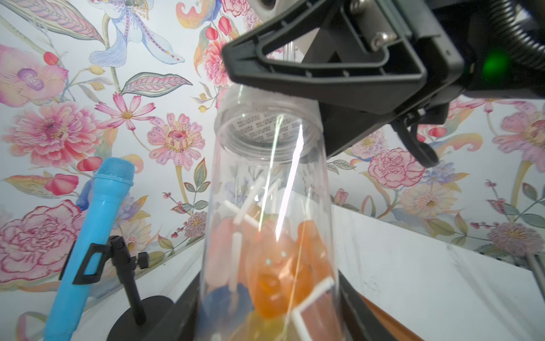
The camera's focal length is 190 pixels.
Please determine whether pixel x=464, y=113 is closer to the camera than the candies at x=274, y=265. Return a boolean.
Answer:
false
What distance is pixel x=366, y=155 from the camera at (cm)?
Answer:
about 68.9 centimetres
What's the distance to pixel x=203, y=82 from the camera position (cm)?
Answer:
about 55.1 centimetres
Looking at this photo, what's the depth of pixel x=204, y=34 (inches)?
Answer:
about 20.9 inches
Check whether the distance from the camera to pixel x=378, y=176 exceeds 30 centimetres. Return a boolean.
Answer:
true
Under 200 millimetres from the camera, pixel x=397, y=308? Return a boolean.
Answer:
false
